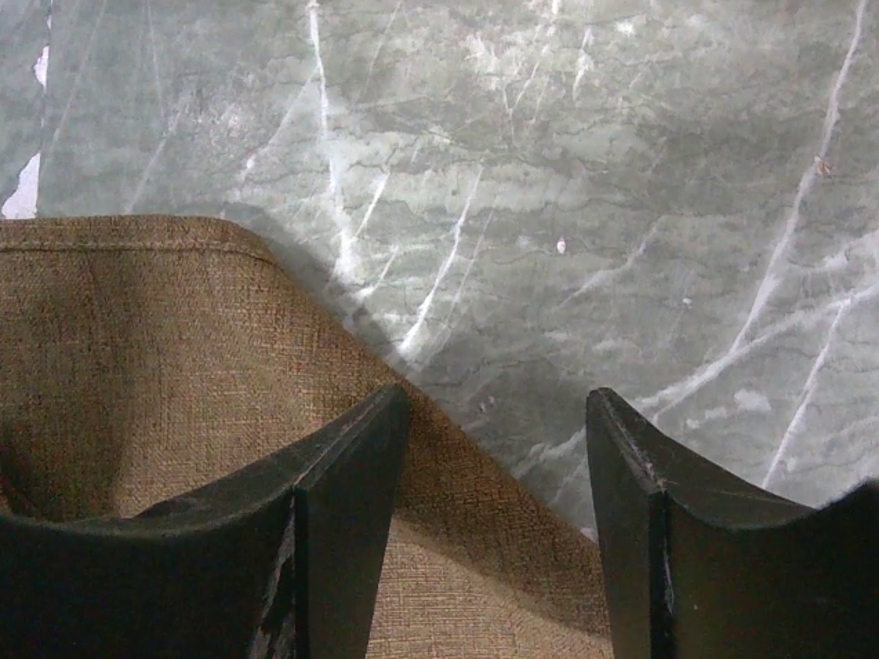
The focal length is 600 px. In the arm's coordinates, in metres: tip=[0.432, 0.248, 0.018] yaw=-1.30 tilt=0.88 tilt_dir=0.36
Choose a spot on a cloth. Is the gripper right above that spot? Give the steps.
Cloth: pixel (148, 352)
Where the gripper would land: (499, 397)
Error right in the picture ≈ -0.096 m
Error up in the picture ≈ 0.012 m
Picture right, in the arm's axes = (cos(yaw), sin(yaw)) = (cos(-1.30), sin(-1.30)) = (0.267, -0.964)
Picture up, in the arm's axes = (-sin(yaw), cos(yaw)) = (0.964, 0.267)
Move = error right × picture right + error up × picture up = -0.096 × (0.267, -0.964) + 0.012 × (0.964, 0.267) = (-0.014, 0.096) m
Goal = tip + move = (0.432, 0.248) + (-0.014, 0.096) = (0.418, 0.344) m
Length of the move = √((-0.014)² + 0.096²) = 0.097 m
Lined up (within 0.02 m)? 0.097 ≥ 0.02, so no
